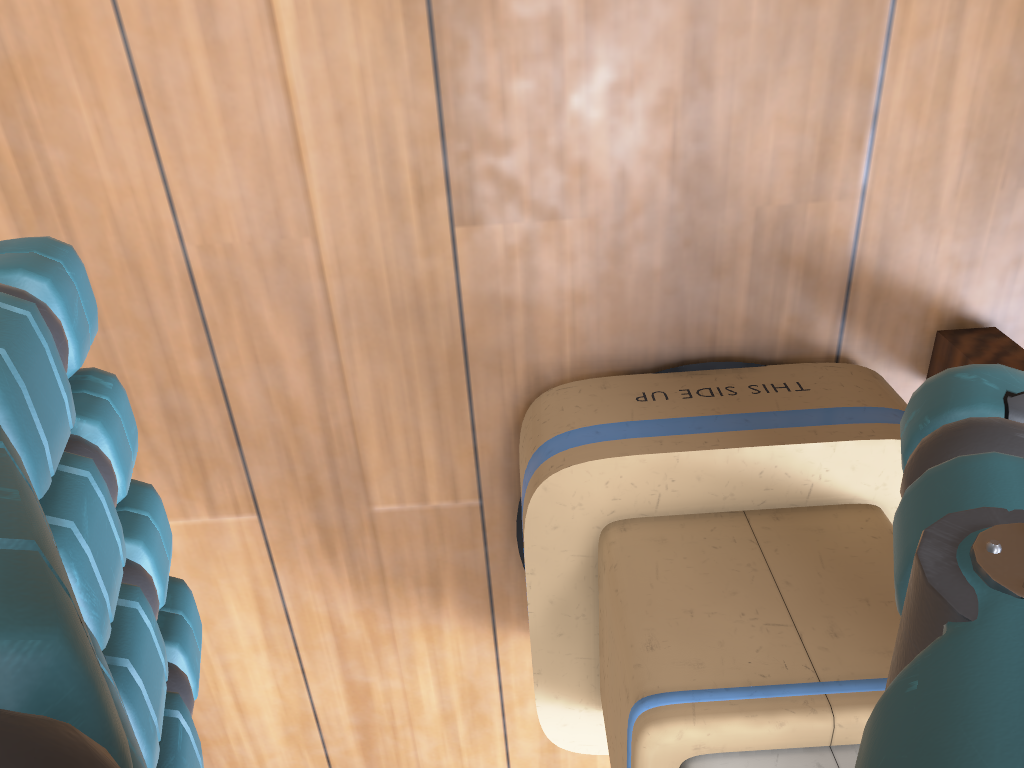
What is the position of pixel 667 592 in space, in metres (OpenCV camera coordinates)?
(0.156, 0.209, 0.790)

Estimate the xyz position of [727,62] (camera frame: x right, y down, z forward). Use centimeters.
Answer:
(23.1, -34.4, 84.4)

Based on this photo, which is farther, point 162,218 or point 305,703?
point 305,703

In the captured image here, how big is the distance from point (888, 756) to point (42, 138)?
100.7cm

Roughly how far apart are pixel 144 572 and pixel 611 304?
855 mm

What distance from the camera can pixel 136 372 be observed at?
101.2 centimetres

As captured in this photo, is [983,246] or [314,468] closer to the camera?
[983,246]

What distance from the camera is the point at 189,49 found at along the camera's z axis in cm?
82.6

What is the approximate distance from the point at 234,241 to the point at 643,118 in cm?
49.2

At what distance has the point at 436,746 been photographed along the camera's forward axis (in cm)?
139.0

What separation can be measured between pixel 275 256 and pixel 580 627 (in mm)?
585

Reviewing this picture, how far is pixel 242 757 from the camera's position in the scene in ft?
4.57

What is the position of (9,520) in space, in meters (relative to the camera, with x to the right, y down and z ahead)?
(-0.043, 0.012, 0.067)

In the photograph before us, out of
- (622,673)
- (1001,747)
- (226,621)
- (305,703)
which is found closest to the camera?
(1001,747)

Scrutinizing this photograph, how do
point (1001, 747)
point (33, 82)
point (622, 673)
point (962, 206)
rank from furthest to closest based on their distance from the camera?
point (962, 206), point (33, 82), point (622, 673), point (1001, 747)

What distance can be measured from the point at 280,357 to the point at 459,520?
0.35 metres

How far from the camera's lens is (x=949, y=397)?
15.7 centimetres

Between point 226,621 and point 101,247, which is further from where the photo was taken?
point 226,621

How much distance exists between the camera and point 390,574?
1.19m

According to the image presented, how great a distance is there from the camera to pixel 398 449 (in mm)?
1079

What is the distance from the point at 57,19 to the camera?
2.656ft

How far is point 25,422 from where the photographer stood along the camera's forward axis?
0.345 ft

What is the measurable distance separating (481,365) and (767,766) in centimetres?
55.8
